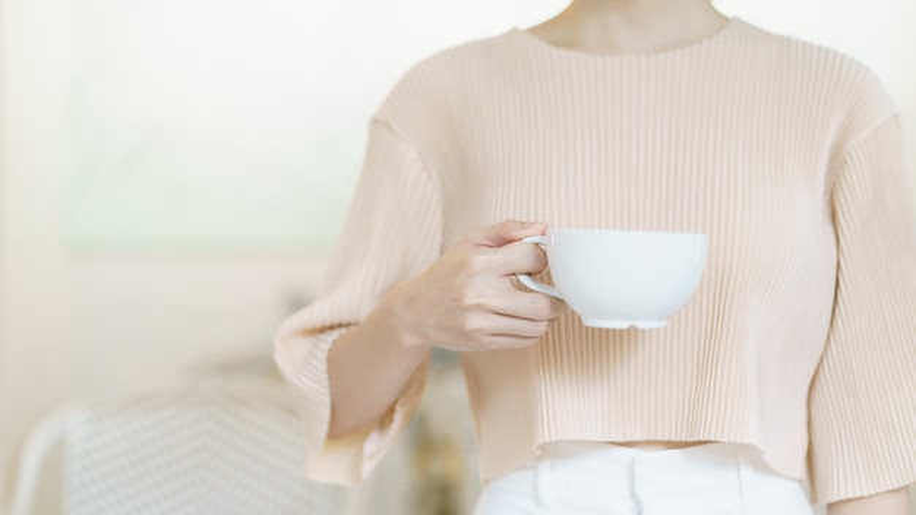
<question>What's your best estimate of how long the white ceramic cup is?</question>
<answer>11.6 centimeters.</answer>
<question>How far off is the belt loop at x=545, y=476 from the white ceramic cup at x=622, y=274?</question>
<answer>22.4 centimeters.</answer>
